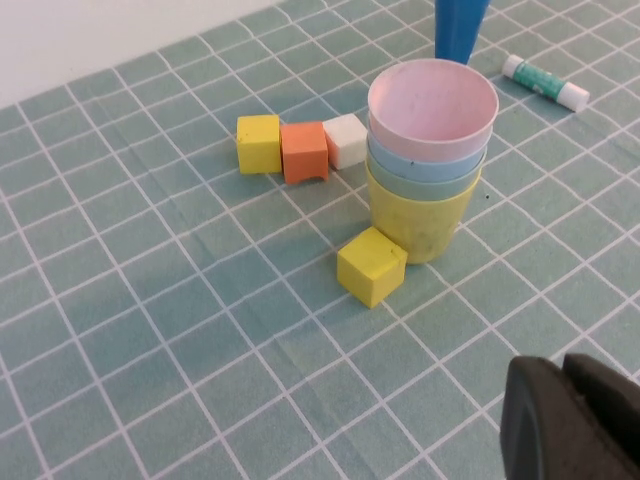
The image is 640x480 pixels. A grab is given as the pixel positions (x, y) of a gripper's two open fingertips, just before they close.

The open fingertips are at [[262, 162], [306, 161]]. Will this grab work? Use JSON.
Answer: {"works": false, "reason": "too_narrow"}

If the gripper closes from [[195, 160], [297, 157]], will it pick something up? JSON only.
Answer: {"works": false, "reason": "finger_hits_object"}

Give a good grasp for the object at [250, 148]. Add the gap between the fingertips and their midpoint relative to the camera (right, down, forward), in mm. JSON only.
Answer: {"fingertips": [[232, 165], [333, 158]], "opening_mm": 88, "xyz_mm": [-33, -75, 534]}

